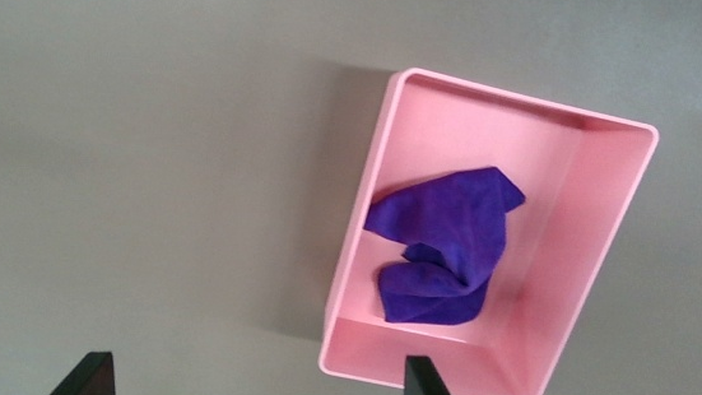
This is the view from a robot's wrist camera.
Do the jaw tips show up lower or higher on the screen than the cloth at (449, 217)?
Lower
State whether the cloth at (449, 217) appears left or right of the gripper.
Right
